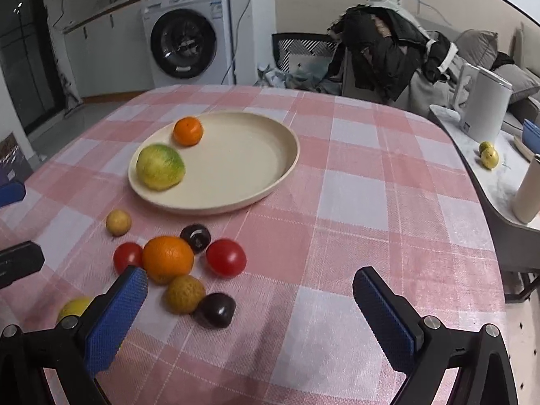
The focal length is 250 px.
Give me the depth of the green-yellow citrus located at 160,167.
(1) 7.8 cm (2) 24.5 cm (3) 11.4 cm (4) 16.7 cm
2
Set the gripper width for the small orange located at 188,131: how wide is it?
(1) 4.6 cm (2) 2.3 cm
1
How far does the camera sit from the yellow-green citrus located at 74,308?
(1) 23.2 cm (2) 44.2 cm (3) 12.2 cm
3
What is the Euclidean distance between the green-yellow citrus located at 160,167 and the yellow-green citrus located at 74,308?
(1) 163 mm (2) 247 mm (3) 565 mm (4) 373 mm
1
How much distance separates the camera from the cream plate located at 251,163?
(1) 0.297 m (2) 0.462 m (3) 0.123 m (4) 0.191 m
1
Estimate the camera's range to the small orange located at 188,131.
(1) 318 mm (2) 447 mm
1
